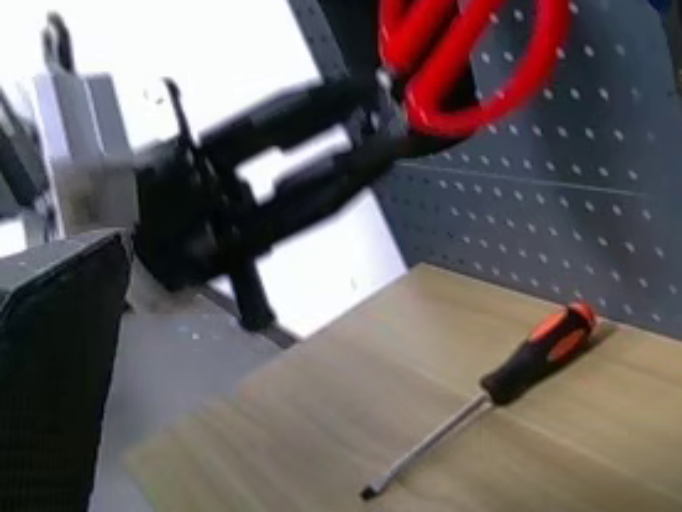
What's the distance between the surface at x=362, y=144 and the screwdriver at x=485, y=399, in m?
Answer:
About 0.259 m apart.
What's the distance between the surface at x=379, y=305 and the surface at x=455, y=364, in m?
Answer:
About 0.158 m apart.
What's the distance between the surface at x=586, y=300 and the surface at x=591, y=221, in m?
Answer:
About 0.076 m apart.
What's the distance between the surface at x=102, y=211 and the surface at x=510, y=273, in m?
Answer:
About 0.419 m apart.
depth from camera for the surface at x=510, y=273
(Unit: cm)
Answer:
70.0 cm from the camera.
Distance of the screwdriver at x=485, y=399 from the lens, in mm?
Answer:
It's roughly 597 mm from the lens.
